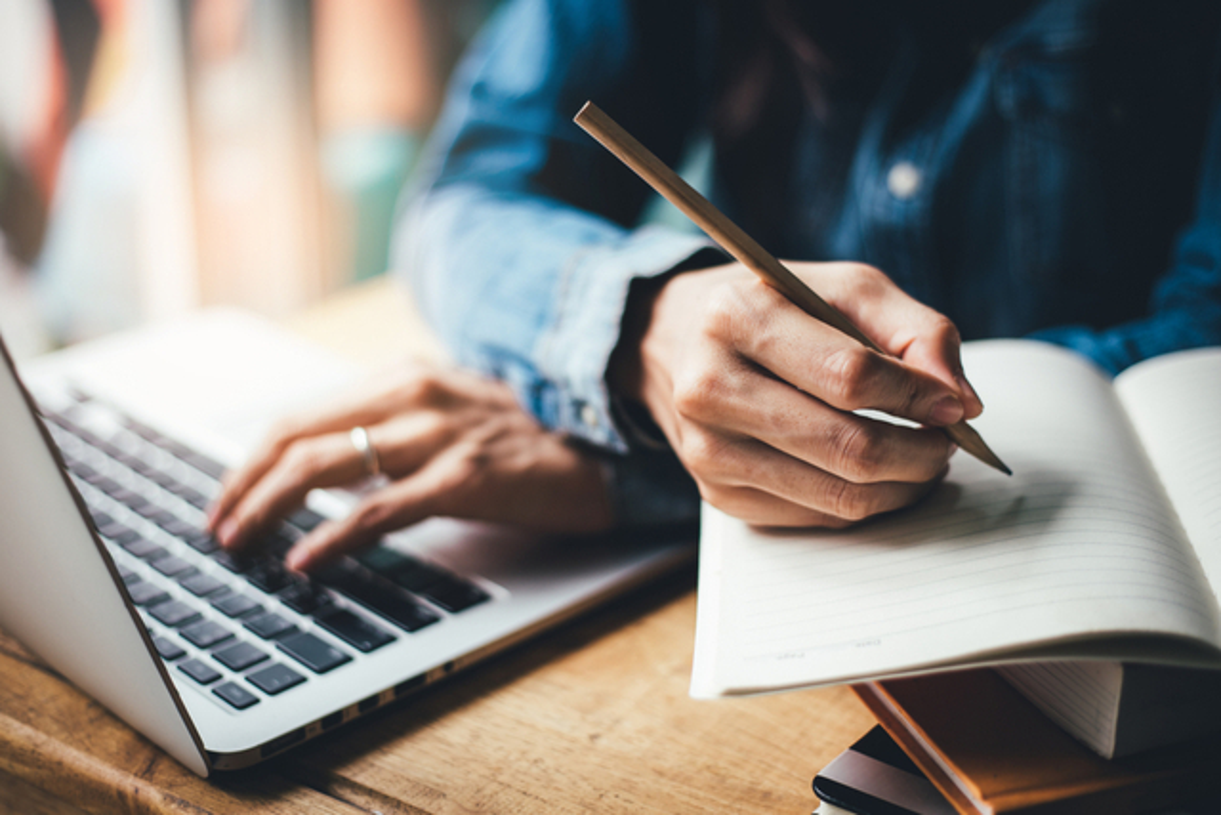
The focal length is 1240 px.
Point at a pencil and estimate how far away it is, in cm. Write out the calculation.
Location: (748, 250)
Edge pixels: (580, 109), (1012, 472)
Span in the image = √((1012 - 580)² + (472 - 109)²) = 564 px
Physical span ≈ 16.4 cm
Distance = focal length × physical span / span in the image = 1240 × 16.4 / 564 = 36.1 cm
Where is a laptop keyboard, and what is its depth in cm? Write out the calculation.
Location: (222, 586)
Edge pixels: (42, 411), (378, 647)
Span in the image = √((378 - 42)² + (647 - 411)²) = 411 px
Physical span ≈ 14.9 cm
Distance = focal length × physical span / span in the image = 1240 × 14.9 / 411 = 45.0 cm
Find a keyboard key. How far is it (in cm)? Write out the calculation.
Location: (380, 598)
Edge pixels: (327, 571), (432, 623)
Span in the image = √((432 - 327)² + (623 - 571)²) = 117 px
Physical span ≈ 4.2 cm
Distance = focal length × physical span / span in the image = 1240 × 4.2 / 117 = 44.5 cm
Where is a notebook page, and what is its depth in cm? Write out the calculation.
Location: (964, 552)
Edge pixels: (697, 644), (1158, 487)
Span in the image = √((1158 - 697)² + (644 - 487)²) = 487 px
Physical span ≈ 14.2 cm
Distance = focal length × physical span / span in the image = 1240 × 14.2 / 487 = 36.2 cm
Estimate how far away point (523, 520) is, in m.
0.48
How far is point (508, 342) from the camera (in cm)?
55.8
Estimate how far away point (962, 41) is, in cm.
66.4
